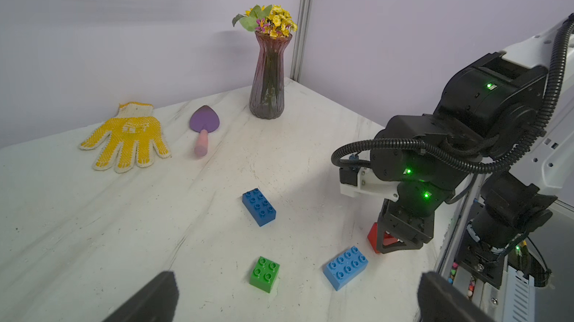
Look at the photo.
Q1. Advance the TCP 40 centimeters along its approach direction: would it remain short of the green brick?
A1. no

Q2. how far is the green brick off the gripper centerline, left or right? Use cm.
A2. Approximately 5.3 centimeters to the left.

